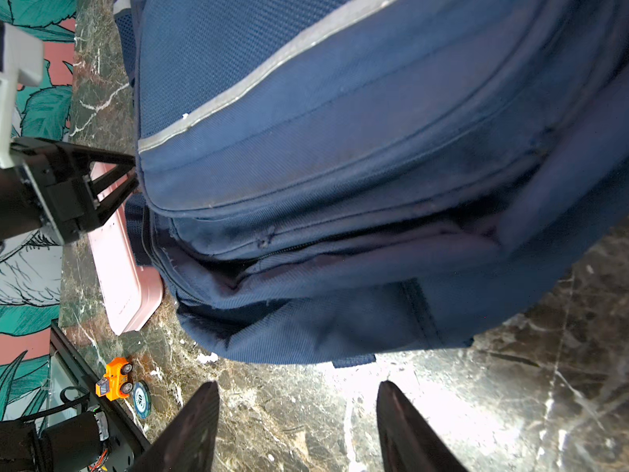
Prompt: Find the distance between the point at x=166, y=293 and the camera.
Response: 28.1cm.

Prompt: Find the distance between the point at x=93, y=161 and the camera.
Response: 21.5cm.

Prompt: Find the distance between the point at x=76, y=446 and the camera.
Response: 29.9cm.

